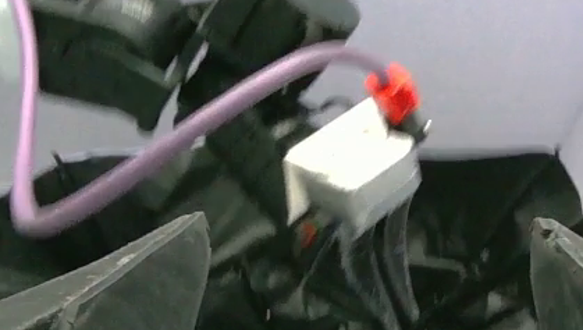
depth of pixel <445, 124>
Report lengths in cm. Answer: 88.0
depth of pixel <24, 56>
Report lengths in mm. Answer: 314
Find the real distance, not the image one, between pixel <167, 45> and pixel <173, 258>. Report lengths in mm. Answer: 218
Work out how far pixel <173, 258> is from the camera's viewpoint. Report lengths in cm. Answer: 13.3
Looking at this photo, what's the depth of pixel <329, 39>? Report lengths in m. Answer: 0.307
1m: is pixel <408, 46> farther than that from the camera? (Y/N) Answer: N
